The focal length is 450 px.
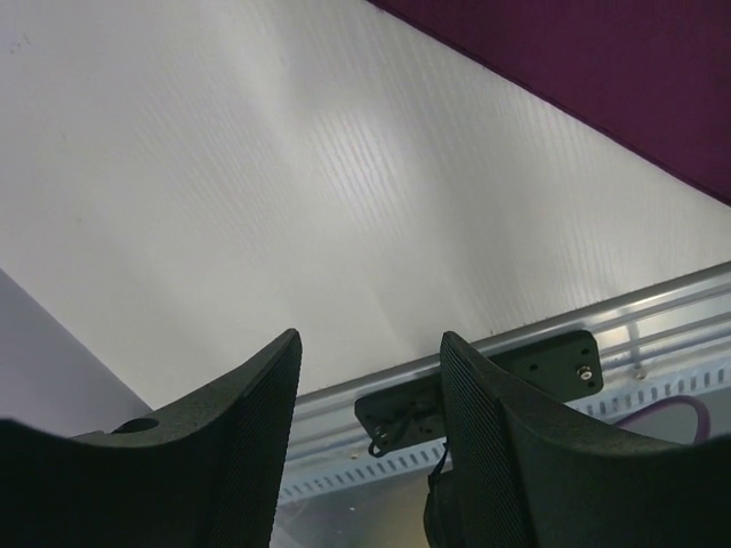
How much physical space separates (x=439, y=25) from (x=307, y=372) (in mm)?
261

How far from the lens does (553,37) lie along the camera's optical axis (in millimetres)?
224

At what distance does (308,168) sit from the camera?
0.26 metres

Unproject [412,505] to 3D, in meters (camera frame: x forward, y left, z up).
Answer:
(0.479, -0.043, -0.247)

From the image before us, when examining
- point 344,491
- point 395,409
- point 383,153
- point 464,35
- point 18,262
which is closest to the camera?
point 464,35

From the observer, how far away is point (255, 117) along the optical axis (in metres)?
0.24

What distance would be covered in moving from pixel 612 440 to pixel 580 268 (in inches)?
10.75

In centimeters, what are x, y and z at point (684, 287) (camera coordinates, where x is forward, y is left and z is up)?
(32.0, -22.6, -0.7)

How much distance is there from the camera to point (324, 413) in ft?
1.26

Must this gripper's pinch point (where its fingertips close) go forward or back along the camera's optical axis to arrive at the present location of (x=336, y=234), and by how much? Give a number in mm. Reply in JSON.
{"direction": "forward", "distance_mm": 139}

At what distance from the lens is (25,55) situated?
0.728 feet

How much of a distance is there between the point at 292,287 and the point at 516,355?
0.18m

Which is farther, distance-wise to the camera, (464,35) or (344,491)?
(344,491)

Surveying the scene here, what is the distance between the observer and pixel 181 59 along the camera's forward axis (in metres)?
0.23

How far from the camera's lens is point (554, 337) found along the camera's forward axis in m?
0.35

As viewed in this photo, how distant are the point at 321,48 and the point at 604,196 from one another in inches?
7.53

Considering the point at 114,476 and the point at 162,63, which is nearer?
the point at 114,476

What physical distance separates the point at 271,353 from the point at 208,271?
0.20 m

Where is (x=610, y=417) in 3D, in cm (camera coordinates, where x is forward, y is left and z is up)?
(40.1, -21.5, -12.7)

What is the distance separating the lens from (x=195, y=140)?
0.819ft

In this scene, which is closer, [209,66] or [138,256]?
[209,66]

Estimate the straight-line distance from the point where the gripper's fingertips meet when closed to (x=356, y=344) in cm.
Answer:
19.8

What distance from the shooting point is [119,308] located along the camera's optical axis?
1.039ft

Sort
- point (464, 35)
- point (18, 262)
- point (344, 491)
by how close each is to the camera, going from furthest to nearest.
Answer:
1. point (344, 491)
2. point (18, 262)
3. point (464, 35)

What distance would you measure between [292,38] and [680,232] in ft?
0.89

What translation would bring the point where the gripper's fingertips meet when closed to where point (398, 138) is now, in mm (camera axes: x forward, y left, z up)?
(104, -15, 99)

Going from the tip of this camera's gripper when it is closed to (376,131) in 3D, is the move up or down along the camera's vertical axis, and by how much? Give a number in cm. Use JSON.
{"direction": "up", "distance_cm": 10.2}
